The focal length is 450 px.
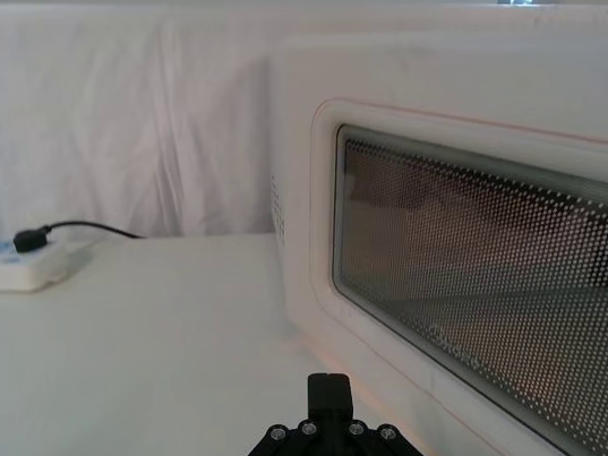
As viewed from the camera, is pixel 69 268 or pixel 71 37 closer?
pixel 69 268

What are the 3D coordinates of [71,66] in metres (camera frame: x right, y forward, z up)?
(-0.308, 0.589, 0.215)

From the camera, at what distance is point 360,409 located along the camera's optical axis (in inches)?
12.49

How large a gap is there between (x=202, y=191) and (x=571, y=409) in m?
0.564

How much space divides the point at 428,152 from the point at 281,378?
0.212 m

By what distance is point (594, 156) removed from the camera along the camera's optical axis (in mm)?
161

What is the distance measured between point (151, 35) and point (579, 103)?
562 millimetres

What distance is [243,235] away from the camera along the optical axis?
0.622 metres

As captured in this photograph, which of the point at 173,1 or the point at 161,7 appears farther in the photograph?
the point at 173,1

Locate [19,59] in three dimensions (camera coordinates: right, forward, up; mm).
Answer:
(-373, 580, 221)

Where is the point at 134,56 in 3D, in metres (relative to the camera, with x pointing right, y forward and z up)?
(-0.226, 0.593, 0.230)

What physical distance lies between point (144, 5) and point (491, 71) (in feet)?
1.795

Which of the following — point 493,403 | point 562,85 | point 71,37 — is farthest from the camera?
point 71,37

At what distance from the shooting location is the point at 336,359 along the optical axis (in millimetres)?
359

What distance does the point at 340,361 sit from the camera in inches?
13.92

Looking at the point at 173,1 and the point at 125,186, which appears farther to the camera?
the point at 173,1

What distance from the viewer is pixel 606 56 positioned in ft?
0.499

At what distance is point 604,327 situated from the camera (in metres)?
0.175

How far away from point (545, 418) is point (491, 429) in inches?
1.16

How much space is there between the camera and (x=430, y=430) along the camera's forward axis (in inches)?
10.57

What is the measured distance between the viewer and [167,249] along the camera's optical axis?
0.581m

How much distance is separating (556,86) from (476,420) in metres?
0.166

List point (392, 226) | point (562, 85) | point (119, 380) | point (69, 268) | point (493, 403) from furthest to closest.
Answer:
point (69, 268), point (119, 380), point (392, 226), point (493, 403), point (562, 85)
